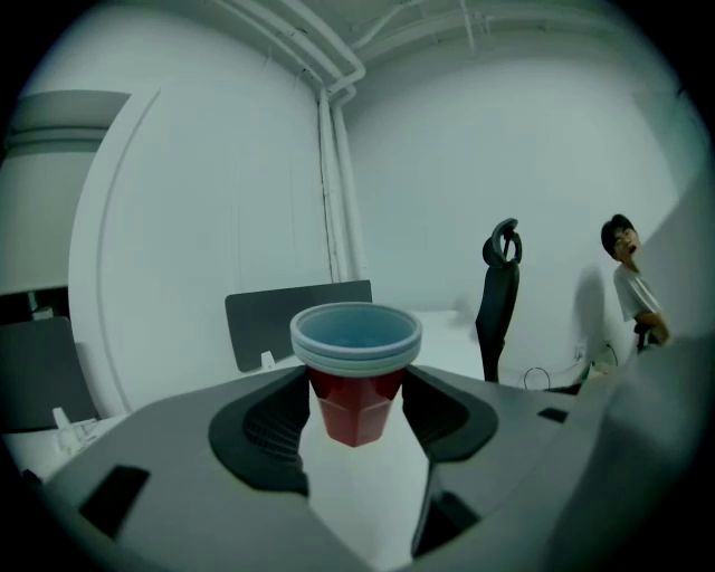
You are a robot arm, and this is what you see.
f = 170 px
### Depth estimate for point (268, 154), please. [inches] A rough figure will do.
~26 in.

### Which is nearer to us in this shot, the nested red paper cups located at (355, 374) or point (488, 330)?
The nested red paper cups located at (355, 374).

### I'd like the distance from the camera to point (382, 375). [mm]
~70 mm.

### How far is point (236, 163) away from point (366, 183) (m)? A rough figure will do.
~0.91 m.

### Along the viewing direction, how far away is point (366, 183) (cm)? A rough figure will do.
~117 cm.

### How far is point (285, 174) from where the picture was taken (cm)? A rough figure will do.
~74 cm.

